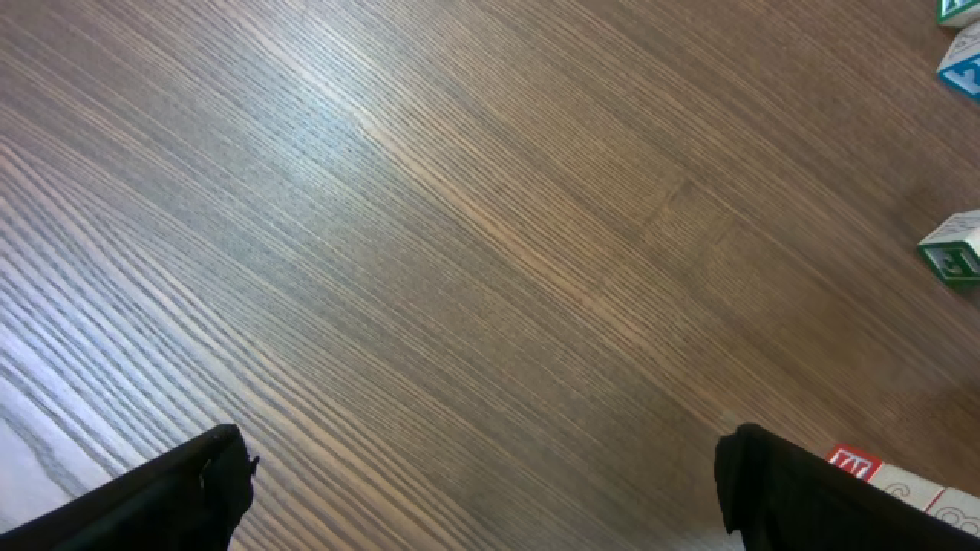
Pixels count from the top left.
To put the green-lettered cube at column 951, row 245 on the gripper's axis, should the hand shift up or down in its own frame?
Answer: down
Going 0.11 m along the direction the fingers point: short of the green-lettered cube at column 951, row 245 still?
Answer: yes
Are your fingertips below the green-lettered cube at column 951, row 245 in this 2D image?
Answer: yes
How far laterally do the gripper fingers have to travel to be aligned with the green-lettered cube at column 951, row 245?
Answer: right: 25.3 cm
